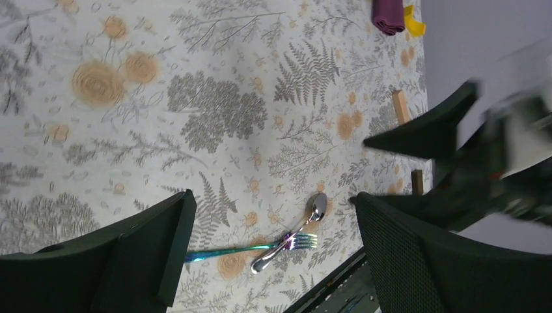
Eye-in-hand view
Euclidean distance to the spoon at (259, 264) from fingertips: 251 millimeters
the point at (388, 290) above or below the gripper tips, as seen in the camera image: below
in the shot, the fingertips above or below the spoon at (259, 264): above
